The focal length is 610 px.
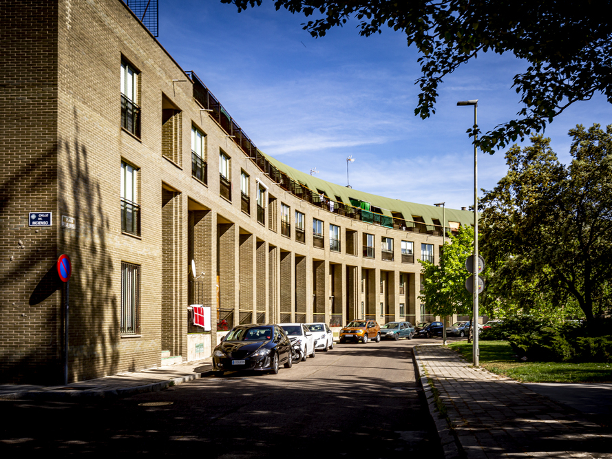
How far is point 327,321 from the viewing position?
169ft

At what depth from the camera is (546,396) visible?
1058 centimetres

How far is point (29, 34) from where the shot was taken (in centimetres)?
1447

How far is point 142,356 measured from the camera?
1868 cm

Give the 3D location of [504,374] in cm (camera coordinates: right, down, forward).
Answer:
(497, 362, 1525)

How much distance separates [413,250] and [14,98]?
54.9 metres

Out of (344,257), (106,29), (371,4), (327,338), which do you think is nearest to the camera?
(371,4)

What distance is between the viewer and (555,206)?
2344 cm

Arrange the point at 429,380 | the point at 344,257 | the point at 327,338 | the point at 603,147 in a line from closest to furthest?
the point at 429,380, the point at 603,147, the point at 327,338, the point at 344,257

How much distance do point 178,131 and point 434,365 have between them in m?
12.5

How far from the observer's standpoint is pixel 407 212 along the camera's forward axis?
7240 centimetres

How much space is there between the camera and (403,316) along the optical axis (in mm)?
65143

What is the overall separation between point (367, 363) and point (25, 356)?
12328 millimetres

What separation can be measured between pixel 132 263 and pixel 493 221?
14.8m

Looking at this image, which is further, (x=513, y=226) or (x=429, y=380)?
(x=513, y=226)

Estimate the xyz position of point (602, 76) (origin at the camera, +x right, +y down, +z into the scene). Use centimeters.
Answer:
(457, -237, 940)

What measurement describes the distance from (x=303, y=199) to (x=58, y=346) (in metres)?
33.8

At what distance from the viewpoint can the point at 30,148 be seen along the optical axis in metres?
14.2

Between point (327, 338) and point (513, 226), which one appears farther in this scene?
point (327, 338)

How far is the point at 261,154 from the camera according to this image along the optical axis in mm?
36777

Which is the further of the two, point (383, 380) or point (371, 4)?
point (383, 380)

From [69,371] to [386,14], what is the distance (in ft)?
35.2

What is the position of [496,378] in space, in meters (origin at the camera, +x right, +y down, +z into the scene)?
(4.44, 3.50, 14.23)
